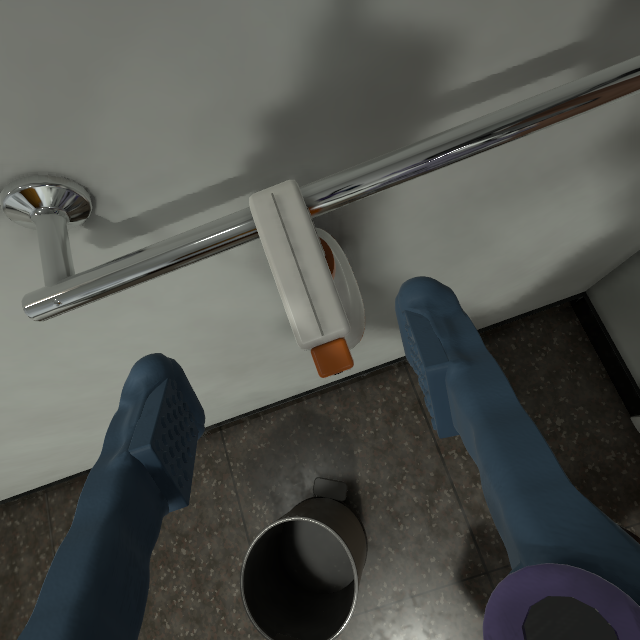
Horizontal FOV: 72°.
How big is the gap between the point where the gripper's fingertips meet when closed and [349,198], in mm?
130

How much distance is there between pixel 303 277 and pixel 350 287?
0.14 metres

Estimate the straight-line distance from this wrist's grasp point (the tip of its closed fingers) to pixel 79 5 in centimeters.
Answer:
17.2

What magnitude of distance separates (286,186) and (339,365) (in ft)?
0.27

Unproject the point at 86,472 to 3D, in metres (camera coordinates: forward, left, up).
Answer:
(1.300, 0.689, -0.450)

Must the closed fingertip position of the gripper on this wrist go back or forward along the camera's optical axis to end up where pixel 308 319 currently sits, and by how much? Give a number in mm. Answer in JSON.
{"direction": "forward", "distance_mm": 52}

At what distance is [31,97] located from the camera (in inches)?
8.20

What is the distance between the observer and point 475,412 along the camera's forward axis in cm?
8.4

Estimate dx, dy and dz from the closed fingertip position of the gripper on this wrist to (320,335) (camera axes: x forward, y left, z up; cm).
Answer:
(5.1, -0.8, 0.5)

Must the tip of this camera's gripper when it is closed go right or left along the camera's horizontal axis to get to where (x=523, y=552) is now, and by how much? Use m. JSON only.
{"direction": "right", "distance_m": 0.036}

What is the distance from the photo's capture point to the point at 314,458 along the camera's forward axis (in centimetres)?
129.6

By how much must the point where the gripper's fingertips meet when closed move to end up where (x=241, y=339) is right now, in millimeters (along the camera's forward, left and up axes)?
(508, 107, -17)

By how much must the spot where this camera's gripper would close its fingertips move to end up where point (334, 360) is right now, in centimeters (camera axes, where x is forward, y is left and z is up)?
(5.2, -1.4, -0.5)

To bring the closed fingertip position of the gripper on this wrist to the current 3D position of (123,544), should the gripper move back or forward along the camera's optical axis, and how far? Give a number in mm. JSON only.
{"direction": "back", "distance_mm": 50}

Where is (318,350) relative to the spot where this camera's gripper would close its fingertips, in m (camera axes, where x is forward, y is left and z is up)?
(0.053, -0.007, -0.001)

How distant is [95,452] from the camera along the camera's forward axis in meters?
1.09

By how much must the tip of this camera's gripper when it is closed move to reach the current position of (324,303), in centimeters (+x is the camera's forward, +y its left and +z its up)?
(5.2, -1.0, 1.9)

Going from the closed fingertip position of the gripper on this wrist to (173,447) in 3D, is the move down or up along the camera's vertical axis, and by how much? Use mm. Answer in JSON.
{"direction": "down", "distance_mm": 20}

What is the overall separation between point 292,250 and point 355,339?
0.17 metres

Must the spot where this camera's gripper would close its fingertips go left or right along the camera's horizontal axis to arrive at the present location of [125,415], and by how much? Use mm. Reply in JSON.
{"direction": "left", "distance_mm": 43}
